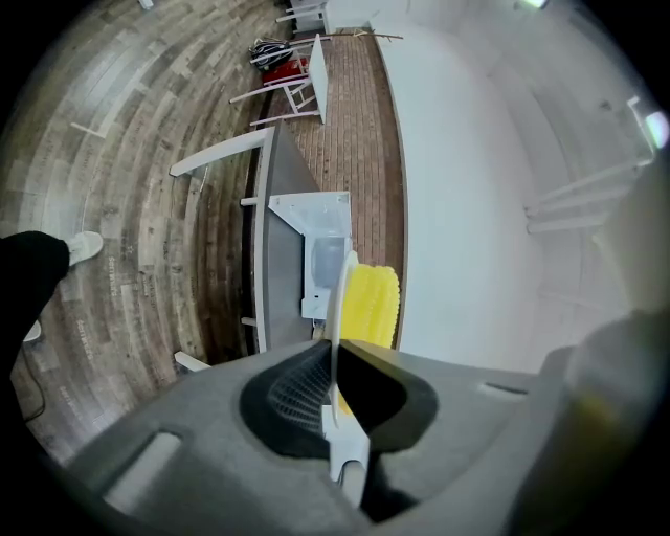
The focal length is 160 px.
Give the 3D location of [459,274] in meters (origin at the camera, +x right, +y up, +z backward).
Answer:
(0.962, -0.066, -1.046)

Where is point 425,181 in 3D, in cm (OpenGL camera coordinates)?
(70.0, 66.0, -104.5)

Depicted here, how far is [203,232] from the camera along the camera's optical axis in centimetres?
95.4

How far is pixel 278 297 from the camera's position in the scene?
57.7cm

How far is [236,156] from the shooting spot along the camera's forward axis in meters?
1.120

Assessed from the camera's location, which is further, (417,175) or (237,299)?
(237,299)

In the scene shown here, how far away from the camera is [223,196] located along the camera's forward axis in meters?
1.086

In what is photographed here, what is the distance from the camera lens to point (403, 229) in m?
1.207

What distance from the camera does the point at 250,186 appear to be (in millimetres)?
1344

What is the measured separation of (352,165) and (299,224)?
968mm

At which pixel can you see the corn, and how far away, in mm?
(374, 305), 127 mm

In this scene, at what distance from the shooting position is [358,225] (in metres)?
1.247

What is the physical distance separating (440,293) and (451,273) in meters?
0.179

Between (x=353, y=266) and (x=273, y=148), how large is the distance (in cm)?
58.4

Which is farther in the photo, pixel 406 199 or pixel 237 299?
pixel 237 299

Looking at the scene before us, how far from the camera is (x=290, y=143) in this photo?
57.5 cm

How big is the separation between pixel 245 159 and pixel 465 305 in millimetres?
2358

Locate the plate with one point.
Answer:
[337, 305]

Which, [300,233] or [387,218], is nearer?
[300,233]
